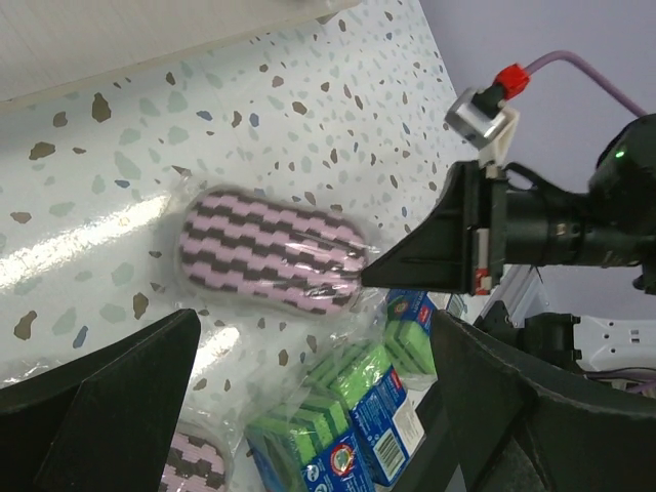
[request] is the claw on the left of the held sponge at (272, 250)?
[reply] Nope
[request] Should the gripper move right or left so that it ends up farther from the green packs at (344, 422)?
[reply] Left
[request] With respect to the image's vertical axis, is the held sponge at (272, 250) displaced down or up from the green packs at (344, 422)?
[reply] Up
